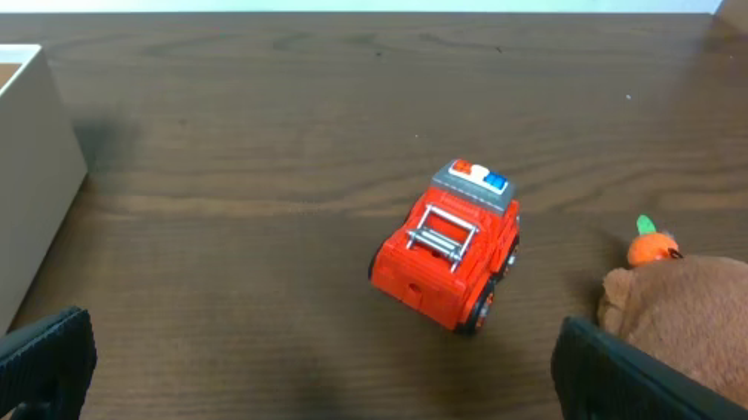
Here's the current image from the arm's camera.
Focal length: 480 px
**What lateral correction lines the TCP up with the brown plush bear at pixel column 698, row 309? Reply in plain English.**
The side-to-side move that centers the gripper on the brown plush bear at pixel column 698, row 309 is 15.2 cm to the right.

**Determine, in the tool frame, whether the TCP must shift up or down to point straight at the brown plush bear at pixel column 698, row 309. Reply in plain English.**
In the gripper frame, the vertical direction toward the brown plush bear at pixel column 698, row 309 is down.

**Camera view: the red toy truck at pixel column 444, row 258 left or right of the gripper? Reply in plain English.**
Measured against the claw, the red toy truck at pixel column 444, row 258 lies right.

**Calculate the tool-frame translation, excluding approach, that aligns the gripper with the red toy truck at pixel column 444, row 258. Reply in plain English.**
The alignment correction needed for the red toy truck at pixel column 444, row 258 in the tool frame is 6.2 cm to the right and 6.3 cm down.

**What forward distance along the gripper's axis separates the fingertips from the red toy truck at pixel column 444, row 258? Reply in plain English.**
In the pointing direction, the distance still to close between the jaws and the red toy truck at pixel column 444, row 258 is 12.5 cm.

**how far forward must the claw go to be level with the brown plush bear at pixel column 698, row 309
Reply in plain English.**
To be level with the brown plush bear at pixel column 698, row 309, the gripper must still advance 8.1 cm.

